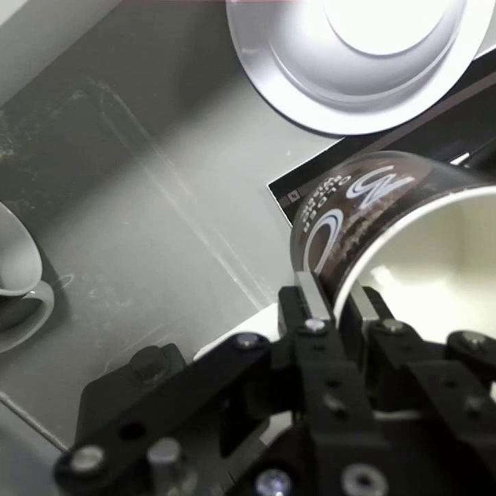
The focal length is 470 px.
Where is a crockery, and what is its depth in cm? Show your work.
Pixel: (351, 83)
Endpoints: (243, 67), (466, 67)
Apparent span = 466 - 243 = 223 px
Actual span ≈ 14.4 cm
Depth = focal length * actual span / apparent span = 470 * 14.4 / 223 = 30.3 cm
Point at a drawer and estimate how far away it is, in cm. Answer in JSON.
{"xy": [158, 226], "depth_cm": 33.9}
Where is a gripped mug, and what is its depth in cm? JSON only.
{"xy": [478, 269], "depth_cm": 21.4}
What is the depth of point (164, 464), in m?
0.082
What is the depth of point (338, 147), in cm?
32.4
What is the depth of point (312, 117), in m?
0.313
